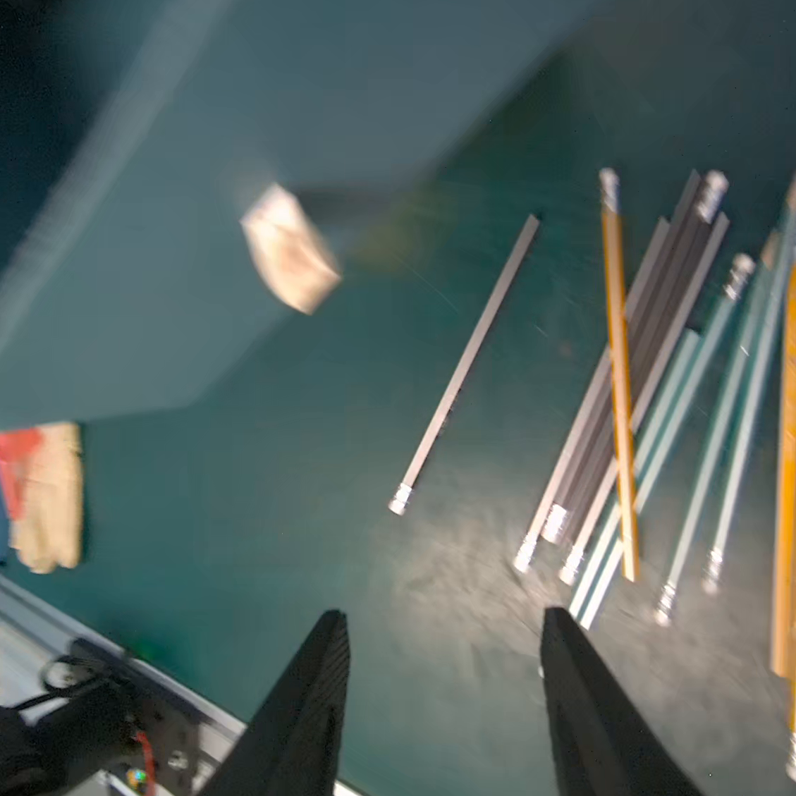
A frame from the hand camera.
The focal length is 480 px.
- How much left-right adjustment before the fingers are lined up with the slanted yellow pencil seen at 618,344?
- Right by 3.5 in.
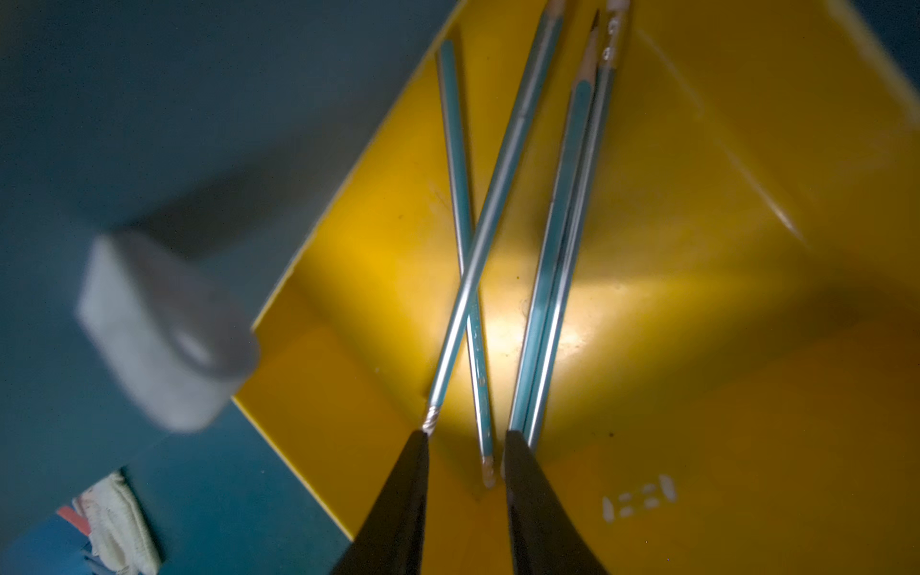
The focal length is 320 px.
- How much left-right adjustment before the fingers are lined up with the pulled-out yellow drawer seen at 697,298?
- Right by 3.2 in.
